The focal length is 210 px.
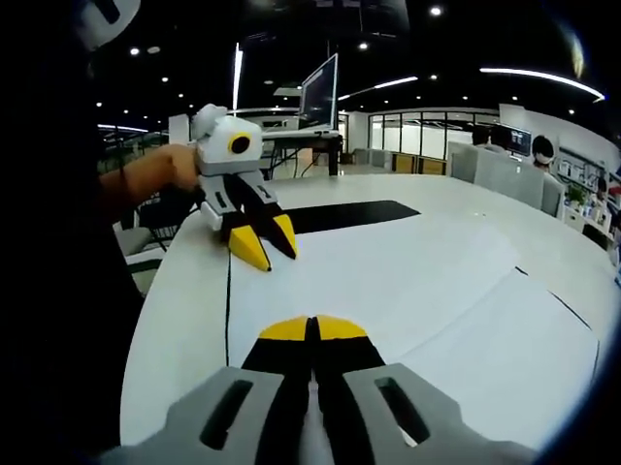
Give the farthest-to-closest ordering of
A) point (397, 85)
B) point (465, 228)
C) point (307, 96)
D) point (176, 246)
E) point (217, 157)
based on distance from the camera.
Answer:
1. point (397, 85)
2. point (307, 96)
3. point (465, 228)
4. point (176, 246)
5. point (217, 157)

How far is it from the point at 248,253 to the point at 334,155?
2.001 feet

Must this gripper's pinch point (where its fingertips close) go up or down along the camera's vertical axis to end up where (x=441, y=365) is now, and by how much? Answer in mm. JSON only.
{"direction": "down", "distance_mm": 28}

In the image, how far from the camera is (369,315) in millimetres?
135

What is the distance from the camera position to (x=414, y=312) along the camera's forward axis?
0.434 feet

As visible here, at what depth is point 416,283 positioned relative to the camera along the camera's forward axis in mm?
164

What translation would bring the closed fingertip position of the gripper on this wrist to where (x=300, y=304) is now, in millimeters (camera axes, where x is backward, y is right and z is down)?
(-20, -20, 1)

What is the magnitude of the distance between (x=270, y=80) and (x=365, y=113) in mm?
2854

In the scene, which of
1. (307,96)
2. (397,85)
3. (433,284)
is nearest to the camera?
(433,284)

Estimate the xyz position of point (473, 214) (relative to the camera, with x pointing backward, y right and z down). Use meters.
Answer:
(-0.350, 0.358, -0.034)

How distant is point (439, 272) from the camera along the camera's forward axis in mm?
175

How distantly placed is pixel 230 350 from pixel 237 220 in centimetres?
12.3

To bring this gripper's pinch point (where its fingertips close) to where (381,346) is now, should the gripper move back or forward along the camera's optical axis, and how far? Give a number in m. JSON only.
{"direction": "back", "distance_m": 0.019}

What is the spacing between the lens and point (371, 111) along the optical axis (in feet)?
17.018

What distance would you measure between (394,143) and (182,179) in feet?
20.595

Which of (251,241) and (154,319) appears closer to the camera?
(154,319)

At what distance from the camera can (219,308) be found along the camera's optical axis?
5.51 inches

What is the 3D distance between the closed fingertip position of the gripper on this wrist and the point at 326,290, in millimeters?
36

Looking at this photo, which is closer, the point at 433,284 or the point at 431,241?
the point at 433,284

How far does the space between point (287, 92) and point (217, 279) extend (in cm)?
560.2

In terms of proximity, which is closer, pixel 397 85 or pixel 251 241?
pixel 251 241

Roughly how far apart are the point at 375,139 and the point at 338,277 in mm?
6356

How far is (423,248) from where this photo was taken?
0.736 feet

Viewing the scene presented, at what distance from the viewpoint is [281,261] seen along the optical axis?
20.5cm

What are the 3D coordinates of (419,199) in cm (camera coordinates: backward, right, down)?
(-44.7, 26.3, -7.5)

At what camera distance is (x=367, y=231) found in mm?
273

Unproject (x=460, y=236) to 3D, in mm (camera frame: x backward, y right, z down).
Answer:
(-251, 225, 10)
